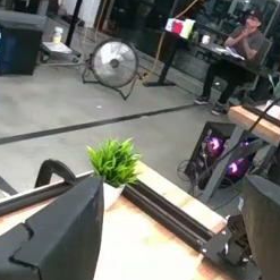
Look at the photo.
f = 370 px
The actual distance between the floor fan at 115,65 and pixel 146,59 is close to 1.19m.
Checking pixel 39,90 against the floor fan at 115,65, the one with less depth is pixel 39,90.
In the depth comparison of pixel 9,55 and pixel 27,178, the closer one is pixel 27,178.
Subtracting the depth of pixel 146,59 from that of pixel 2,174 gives -3.35m.
